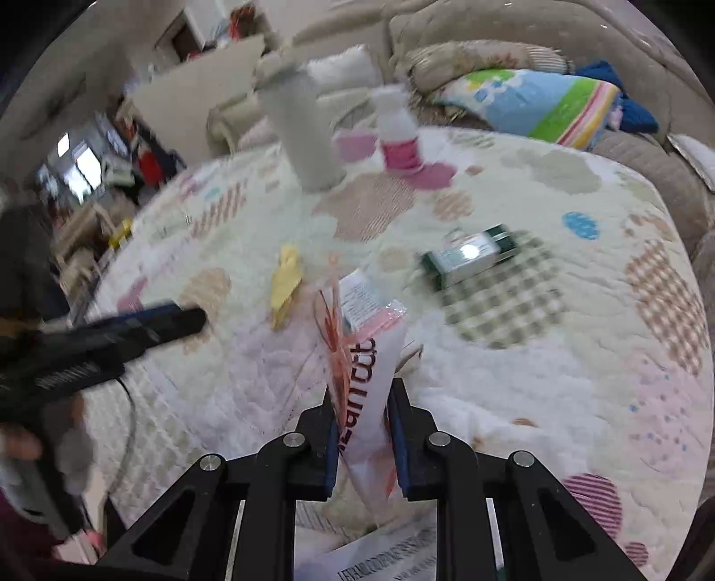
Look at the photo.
Operator: Hey, which is nearer the camera, the spot at 252,333 or the spot at 432,166? Tell me briefly.
Robot: Closer: the spot at 252,333
Operator: Is it the spot at 460,412 or the spot at 489,220 that's farther from the camera? Tell me briefly.
Robot: It would be the spot at 489,220.
Operator: What distance is the spot at 334,422 from the camera at? Tell me briefly.
Robot: 8.6 centimetres.
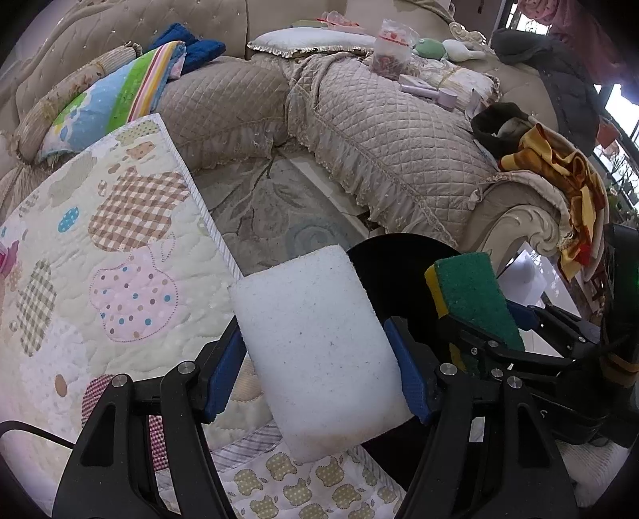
Operator: Hey, which is nearer the camera, the spot at 352,150 or the spot at 493,338? Tell me briefly.
Robot: Closer: the spot at 493,338
Operator: Is it the spot at 379,75 or the spot at 147,82 that's farther from the camera? Tell me briefly.
Robot: It would be the spot at 379,75.
Operator: What distance is the spot at 228,296 from the camera at? Tell me briefly.
Robot: 17.5 centimetres.
